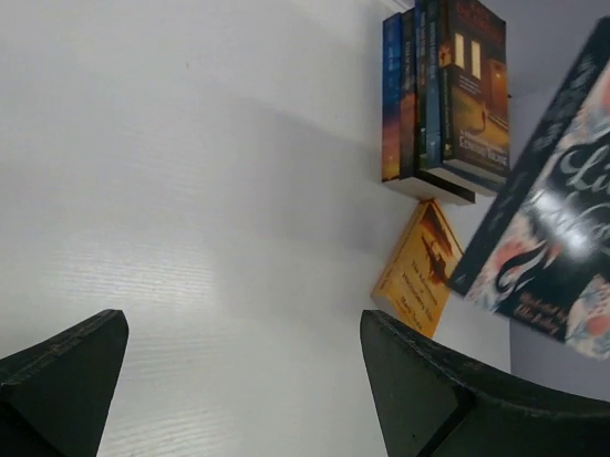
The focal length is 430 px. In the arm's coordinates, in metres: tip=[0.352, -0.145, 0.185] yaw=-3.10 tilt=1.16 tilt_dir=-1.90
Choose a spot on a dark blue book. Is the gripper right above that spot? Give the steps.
Dark blue book: pixel (535, 265)
Going straight down, the gripper lands at: (82, 324)
Error right in the picture ≈ 0.240 m
Error up in the picture ≈ 0.037 m
Picture right, in the arm's axes = (cos(yaw), sin(yaw)) = (cos(-3.10), sin(-3.10)) = (-0.999, -0.042)
Picture up, in the arm's axes = (-sin(yaw), cos(yaw)) = (0.042, -0.999)
Move = error right × picture right + error up × picture up = 0.240 × (-0.999, -0.042) + 0.037 × (0.042, -0.999) = (-0.238, -0.047) m
Goal = tip + move = (0.352, -0.145) + (-0.238, -0.047) = (0.114, -0.192) m
Length of the move = √((-0.238)² + (-0.047)²) = 0.243 m
Lined up (within 0.02 m)? 0.243 ≥ 0.02, so no
